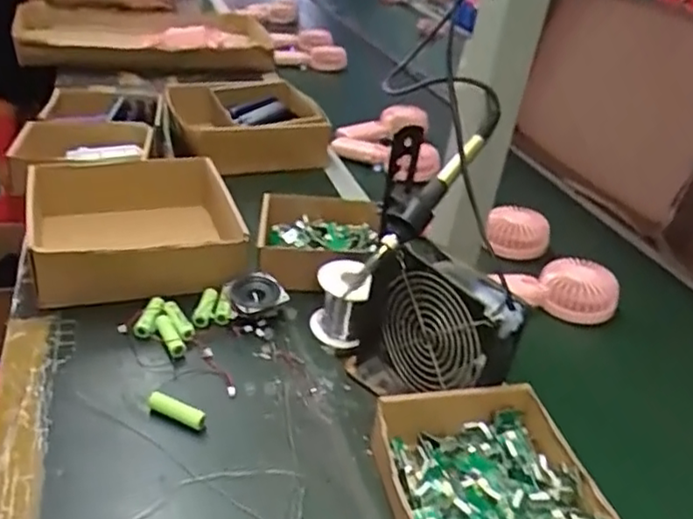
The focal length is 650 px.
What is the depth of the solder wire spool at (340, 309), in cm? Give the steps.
Endpoints: (348, 259), (331, 347)
Real span ≈ 8.9 cm
Apparent span = √((348 − 331)² + (347 − 259)²) = 90 px
Distance from the camera = focal length × real span ÷ apparent span = 650 × 8.9 ÷ 90 = 64.3 cm
